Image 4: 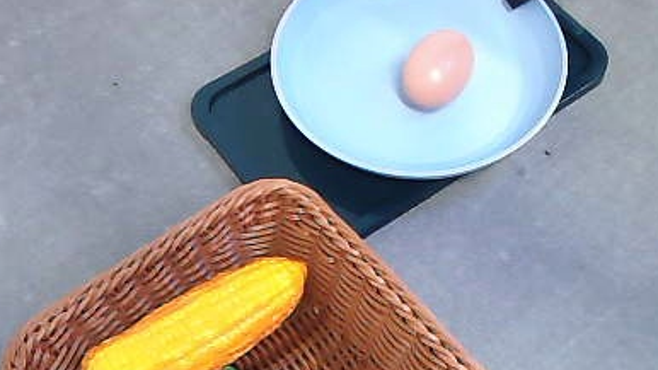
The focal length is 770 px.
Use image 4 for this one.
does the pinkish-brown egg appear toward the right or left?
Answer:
right
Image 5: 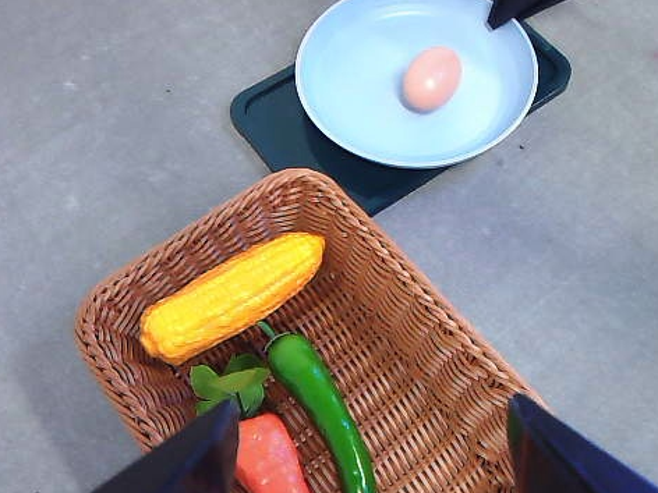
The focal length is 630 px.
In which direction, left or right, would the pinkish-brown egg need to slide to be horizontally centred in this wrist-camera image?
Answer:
left
